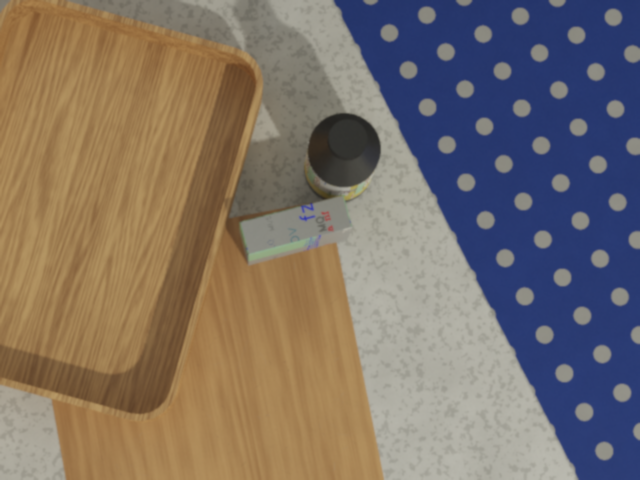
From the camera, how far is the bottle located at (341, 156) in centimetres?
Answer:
131
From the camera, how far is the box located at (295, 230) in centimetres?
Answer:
137
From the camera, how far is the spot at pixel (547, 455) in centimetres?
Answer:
143
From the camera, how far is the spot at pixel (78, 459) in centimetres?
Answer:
141
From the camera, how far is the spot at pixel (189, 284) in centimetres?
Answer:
143
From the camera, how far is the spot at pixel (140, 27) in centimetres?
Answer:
141
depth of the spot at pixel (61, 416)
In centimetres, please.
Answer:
141
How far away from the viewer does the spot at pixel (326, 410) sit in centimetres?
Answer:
142
